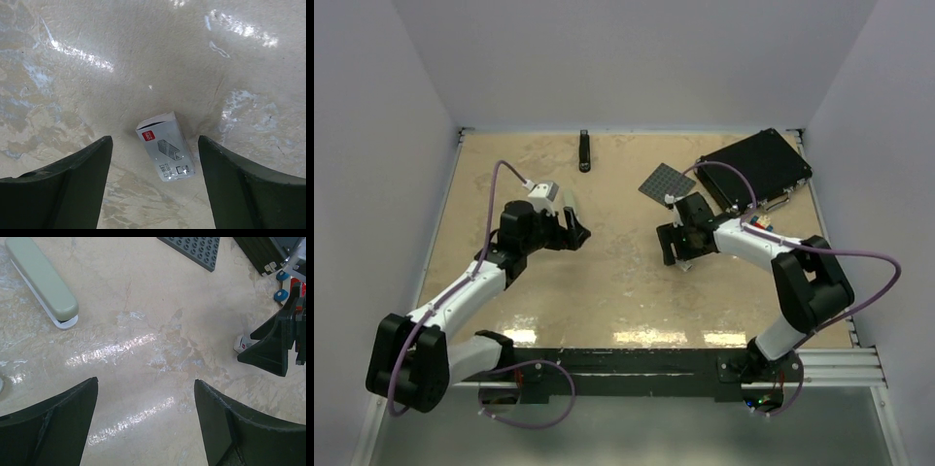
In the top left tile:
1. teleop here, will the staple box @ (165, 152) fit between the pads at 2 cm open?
No
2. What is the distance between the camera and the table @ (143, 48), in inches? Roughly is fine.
About 5 in
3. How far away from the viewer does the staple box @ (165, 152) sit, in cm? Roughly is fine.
About 15 cm
